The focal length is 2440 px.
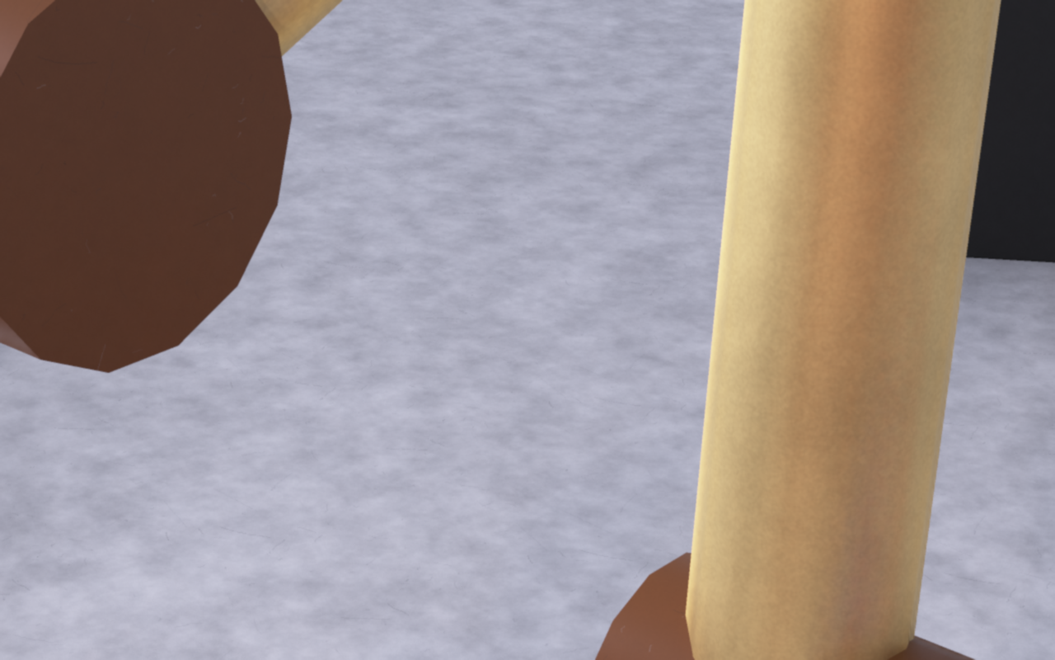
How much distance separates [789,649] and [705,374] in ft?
8.772

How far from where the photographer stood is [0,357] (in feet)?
10.159

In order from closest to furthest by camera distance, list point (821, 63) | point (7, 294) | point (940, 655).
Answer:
point (7, 294) → point (821, 63) → point (940, 655)

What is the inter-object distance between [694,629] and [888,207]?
0.098 m

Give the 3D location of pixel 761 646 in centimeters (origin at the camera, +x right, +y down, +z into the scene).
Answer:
(4.5, 6.0, 46.3)

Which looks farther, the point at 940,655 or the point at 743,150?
the point at 940,655

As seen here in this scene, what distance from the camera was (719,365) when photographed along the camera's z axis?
456mm

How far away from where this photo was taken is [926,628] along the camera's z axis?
2555mm

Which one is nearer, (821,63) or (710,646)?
(821,63)

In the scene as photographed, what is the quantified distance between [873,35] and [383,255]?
10.038 ft

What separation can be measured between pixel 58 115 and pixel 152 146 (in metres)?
0.018

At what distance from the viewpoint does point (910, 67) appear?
16.49 inches

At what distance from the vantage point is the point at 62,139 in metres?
0.316

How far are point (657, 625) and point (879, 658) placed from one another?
46 millimetres

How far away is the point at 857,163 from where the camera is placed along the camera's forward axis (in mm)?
425

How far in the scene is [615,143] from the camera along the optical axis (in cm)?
394.6

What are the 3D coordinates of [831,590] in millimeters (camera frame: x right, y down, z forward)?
(57, 49, 455)

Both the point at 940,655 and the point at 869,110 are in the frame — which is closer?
the point at 869,110

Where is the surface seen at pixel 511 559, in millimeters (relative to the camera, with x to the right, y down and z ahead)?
(-18, 250, 2659)

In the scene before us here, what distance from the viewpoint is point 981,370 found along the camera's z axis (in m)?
3.172

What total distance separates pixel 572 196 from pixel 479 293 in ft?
1.368

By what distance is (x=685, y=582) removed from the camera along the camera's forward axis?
0.492 meters

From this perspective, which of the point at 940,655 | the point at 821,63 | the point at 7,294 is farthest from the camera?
the point at 940,655
